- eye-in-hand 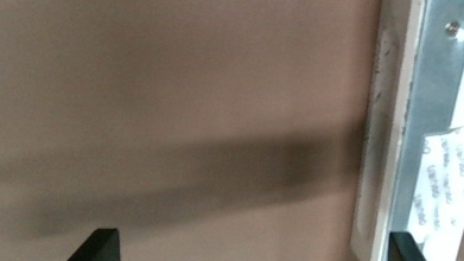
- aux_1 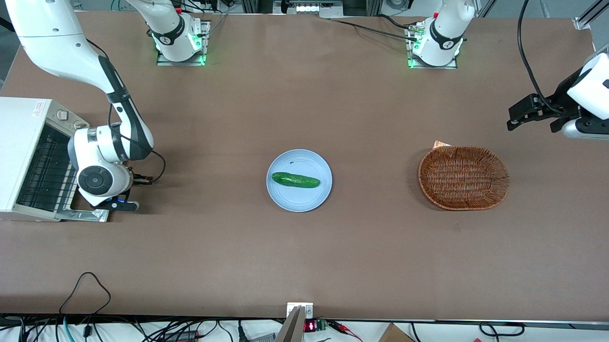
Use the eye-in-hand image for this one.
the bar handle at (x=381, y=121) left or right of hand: right
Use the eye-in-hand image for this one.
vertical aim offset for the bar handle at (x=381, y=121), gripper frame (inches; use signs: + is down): -1.1
